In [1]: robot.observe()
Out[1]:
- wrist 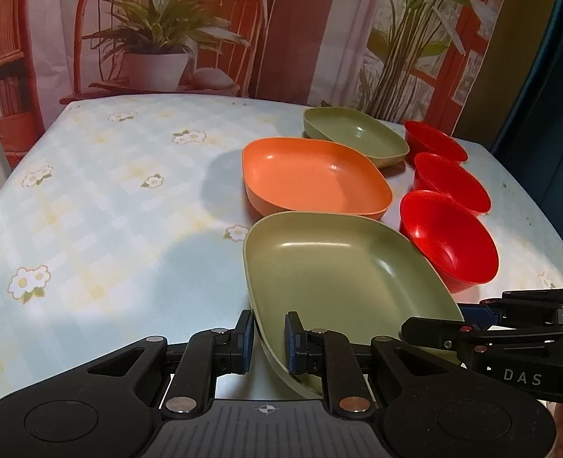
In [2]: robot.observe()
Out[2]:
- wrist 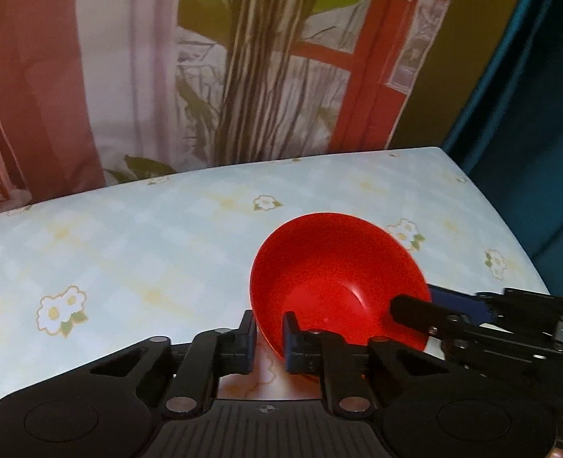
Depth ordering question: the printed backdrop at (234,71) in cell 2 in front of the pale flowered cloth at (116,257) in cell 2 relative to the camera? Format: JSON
{"estimate": false}
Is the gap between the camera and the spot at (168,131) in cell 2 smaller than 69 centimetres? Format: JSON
{"estimate": true}
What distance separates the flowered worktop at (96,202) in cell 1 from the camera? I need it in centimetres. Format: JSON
{"estimate_cm": 25.6}
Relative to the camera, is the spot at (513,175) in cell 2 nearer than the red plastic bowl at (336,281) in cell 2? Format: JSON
{"estimate": false}
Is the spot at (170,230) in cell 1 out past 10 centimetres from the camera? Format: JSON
{"estimate": true}
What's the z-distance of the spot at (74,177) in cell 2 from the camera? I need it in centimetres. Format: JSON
{"estimate_cm": 28.9}
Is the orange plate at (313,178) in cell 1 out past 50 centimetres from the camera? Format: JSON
{"estimate": false}
